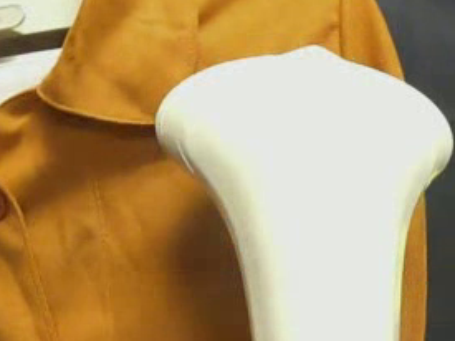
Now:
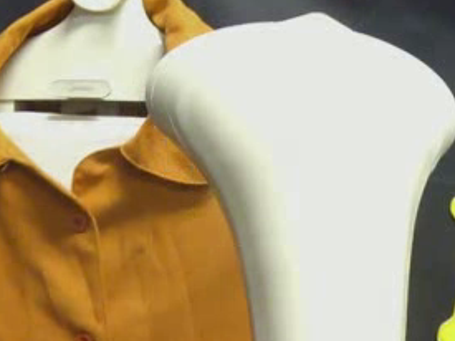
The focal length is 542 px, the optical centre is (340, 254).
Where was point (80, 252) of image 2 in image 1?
[4, 248]
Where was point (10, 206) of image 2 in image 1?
out of view
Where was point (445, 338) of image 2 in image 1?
out of view
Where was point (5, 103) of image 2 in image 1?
out of view
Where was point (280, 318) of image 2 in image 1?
moved
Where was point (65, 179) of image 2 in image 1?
out of view
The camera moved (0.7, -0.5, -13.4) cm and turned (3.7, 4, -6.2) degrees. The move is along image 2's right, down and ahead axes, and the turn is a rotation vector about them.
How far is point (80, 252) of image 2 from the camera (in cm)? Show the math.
In image 1: (4, 248)
Lens distortion: too large to triangulate
Depth ≈ 34.3 cm
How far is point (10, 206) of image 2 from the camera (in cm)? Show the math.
In image 1: out of view, so can't triangulate
Depth ≈ 32.6 cm
